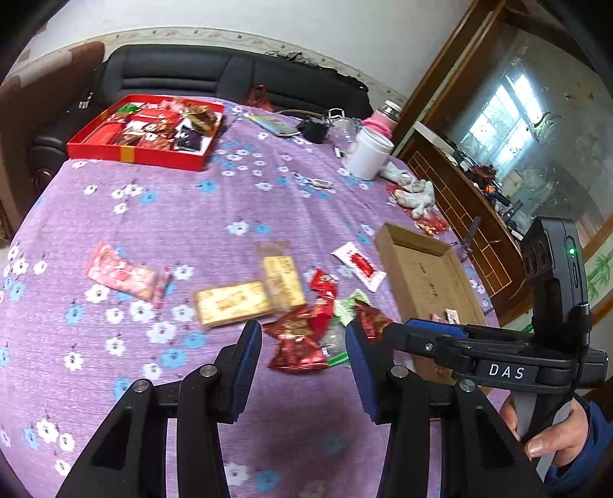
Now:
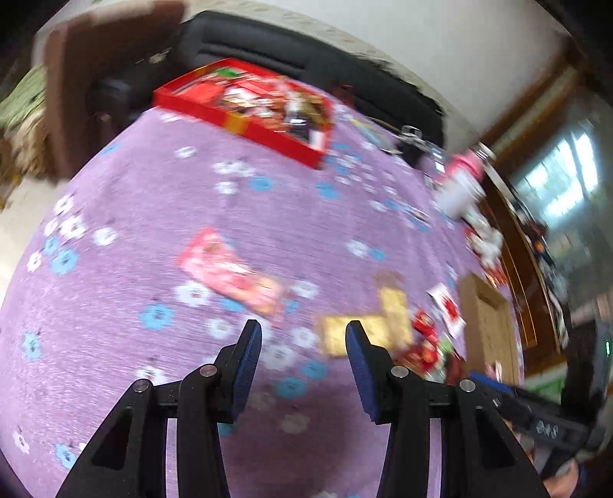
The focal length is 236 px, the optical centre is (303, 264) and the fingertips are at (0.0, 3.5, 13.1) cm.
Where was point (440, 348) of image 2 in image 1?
[343, 303]
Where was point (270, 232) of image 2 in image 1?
[154, 233]
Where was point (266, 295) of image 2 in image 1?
[141, 281]
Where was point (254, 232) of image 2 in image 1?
[141, 237]
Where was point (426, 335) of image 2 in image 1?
[323, 293]
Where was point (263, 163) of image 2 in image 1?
[151, 180]
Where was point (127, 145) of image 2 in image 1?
[49, 196]
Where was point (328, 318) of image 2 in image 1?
[201, 293]
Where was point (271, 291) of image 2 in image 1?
[145, 277]
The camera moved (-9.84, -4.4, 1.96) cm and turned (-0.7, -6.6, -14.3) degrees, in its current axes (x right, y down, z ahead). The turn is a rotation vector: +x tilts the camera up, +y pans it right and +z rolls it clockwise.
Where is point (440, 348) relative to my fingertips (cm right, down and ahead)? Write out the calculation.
In image 1: (343, 303)
Lens distortion: too large to triangulate
Depth ≈ 23.3 cm
Right of the camera ≈ 16.4 cm
Down from the camera ≈ 10.0 cm
Offset = (right, down, depth) - fingertips = (16.4, 10.0, 23.3) - (0.0, 3.5, 13.1) = (16.4, 6.5, 10.2) cm
Would the fingertips close on that exact spot? no
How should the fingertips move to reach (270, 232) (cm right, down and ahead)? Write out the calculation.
In image 1: (154, 233)
Lens distortion: too large to triangulate
Depth ≈ 22.6 cm
Right of the camera = (x - centre x) × depth / focal length = (270 - 303) × 22.6 / 236 = -3.2 cm
Down from the camera = (y - centre y) × depth / focal length = (232 - 264) × 22.6 / 236 = -3.1 cm
Offset = (right, down, depth) - fingertips = (-3.2, -3.1, 22.6) - (0.0, 3.5, 13.1) = (-3.2, -6.6, 9.5) cm
Would the fingertips close on that exact spot? no
